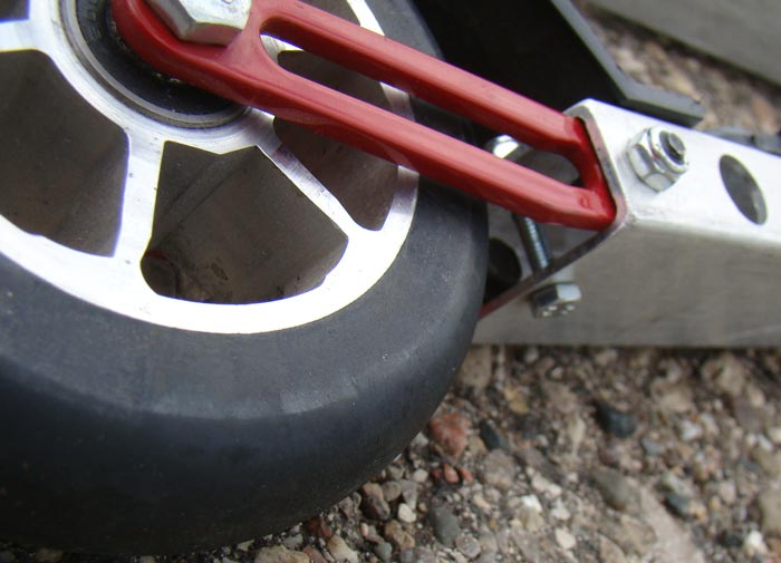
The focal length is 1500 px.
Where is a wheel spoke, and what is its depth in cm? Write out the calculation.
Pixel: (138, 197)
Endpoints: (131, 262), (147, 138)
Size in the image = √((147 - 131)² + (262 - 138)²) = 125 px
Real size ≈ 1.6 cm
Distance from the camera = focal length · real size / size in the image = 1500 · 1.6 / 125 = 19.2 cm
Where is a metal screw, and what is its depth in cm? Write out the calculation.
Pixel: (537, 253)
Endpoints: (497, 137), (559, 316)
Size in the image = √((559 - 497)² + (316 - 137)²) = 189 px
Real size ≈ 2.8 cm
Distance from the camera = focal length · real size / size in the image = 1500 · 2.8 / 189 = 22.2 cm
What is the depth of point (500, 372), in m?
0.251
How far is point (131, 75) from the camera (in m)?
0.197
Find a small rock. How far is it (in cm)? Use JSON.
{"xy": [450, 433], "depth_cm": 23.5}
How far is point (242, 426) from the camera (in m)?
0.174
